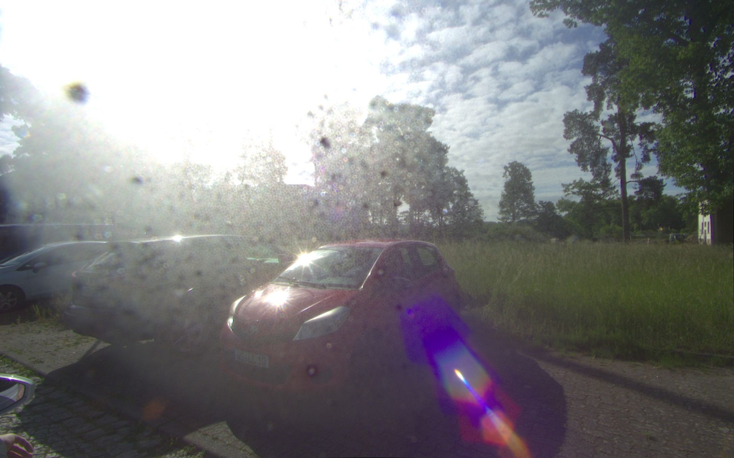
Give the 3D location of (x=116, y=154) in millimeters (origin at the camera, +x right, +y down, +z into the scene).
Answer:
(-28226, -8865, 42120)

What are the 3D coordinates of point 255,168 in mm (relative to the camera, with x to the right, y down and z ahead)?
(-21168, -12402, 71110)

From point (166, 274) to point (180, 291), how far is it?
278 mm

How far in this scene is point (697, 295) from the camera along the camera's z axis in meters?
5.45

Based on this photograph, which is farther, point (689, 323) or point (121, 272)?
point (689, 323)

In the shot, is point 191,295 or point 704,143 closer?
point 191,295

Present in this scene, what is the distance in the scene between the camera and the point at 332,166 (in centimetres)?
5212

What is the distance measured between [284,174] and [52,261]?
59.2 m

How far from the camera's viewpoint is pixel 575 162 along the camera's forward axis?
41.7 meters

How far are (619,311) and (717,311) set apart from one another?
1.12m

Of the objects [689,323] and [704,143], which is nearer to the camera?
[689,323]

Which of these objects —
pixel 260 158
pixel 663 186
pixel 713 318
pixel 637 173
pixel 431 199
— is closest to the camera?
pixel 713 318

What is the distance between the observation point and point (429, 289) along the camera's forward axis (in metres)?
4.99

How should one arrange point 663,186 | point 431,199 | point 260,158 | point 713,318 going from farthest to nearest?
point 260,158
point 431,199
point 663,186
point 713,318

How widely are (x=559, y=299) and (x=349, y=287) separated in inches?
160

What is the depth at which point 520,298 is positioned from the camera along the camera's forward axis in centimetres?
665

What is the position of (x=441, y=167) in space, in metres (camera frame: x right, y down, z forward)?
(9.99, -8.87, 50.75)

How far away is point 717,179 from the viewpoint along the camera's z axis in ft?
71.4

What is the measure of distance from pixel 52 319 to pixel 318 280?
613cm

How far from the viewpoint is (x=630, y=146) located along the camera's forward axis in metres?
38.8

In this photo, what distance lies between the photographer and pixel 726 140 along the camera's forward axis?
19588 mm

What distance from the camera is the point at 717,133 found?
21.8m

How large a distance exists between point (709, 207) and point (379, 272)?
26566 millimetres
